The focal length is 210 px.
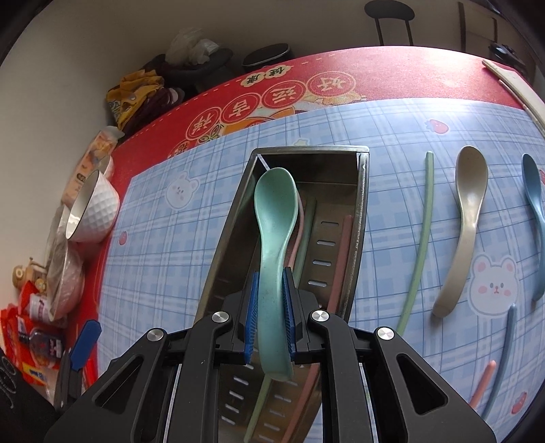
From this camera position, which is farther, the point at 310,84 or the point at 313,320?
the point at 310,84

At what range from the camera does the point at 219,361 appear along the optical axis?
0.07 metres

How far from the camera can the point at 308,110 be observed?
23.1 centimetres

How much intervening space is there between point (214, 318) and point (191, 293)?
0.13 m

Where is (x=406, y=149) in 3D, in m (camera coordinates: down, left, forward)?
(-0.074, -0.132, 0.160)

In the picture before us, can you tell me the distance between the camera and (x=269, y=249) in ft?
0.43

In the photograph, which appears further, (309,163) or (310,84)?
(310,84)

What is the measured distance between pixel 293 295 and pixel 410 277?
9.5 centimetres

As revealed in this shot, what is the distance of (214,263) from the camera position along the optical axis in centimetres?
14.2

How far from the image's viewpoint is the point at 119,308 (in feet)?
0.74

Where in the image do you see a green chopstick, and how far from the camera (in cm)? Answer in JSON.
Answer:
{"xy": [423, 245], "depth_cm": 12.5}

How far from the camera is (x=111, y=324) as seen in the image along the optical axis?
22.2 cm

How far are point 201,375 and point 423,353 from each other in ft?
0.47

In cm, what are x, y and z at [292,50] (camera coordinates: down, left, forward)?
(-79.1, -10.6, 69.7)

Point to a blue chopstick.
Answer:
(505,355)

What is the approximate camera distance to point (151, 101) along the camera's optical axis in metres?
0.54

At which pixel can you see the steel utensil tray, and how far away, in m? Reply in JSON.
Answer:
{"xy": [357, 216], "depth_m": 0.117}

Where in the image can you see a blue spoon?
(536,211)

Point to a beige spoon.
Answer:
[466, 218]

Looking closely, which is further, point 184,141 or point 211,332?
point 184,141

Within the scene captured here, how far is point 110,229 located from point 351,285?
0.40 meters

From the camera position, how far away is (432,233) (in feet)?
0.41

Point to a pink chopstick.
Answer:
(482, 381)
